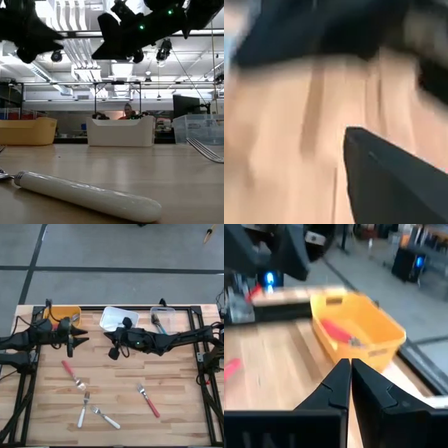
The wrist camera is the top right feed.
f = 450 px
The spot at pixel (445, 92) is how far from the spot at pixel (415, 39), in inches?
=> Approx. 1.2 inches
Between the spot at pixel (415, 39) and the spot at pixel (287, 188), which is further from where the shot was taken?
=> The spot at pixel (287, 188)
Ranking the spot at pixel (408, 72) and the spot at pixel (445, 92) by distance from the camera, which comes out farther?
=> The spot at pixel (408, 72)
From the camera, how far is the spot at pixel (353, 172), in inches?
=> Approx. 4.0 inches
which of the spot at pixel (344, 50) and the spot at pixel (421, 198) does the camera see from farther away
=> The spot at pixel (344, 50)
